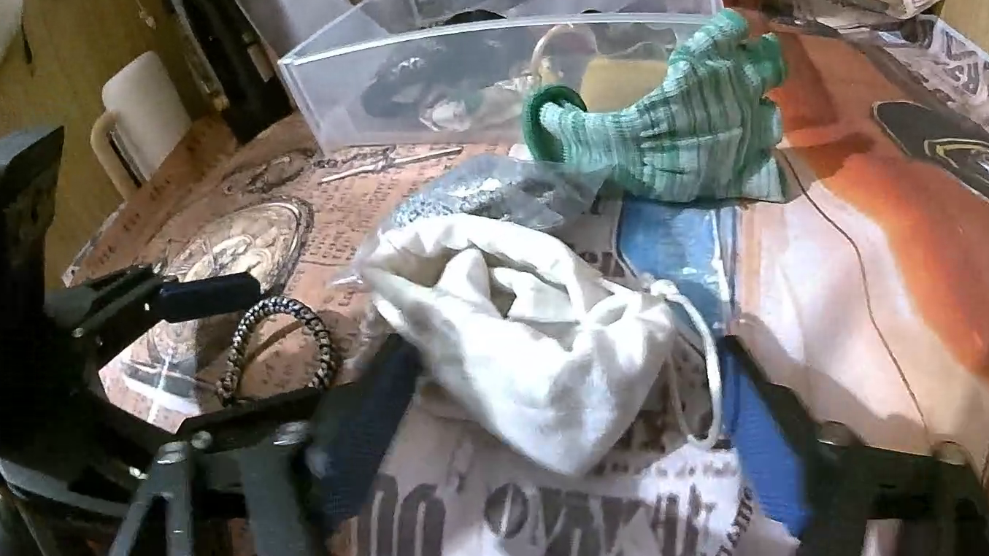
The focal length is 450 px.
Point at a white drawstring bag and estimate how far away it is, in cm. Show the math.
Position in the image: (529, 329)
Edge pixels: (500, 438), (574, 252)
Apparent size = √((574 - 500)² + (438 - 252)²) = 200 px
Physical size ≈ 5.1 cm
Distance = focal length × physical size / apparent size = 450 × 5.1 / 200 = 11.5 cm
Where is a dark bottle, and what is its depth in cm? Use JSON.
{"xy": [208, 15], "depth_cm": 29.0}
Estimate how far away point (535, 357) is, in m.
0.10
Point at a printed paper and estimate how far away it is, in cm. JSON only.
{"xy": [901, 219], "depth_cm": 13.7}
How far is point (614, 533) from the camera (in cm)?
9.2
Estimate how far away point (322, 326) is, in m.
0.16
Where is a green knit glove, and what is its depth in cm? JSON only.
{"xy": [675, 125], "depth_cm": 15.0}
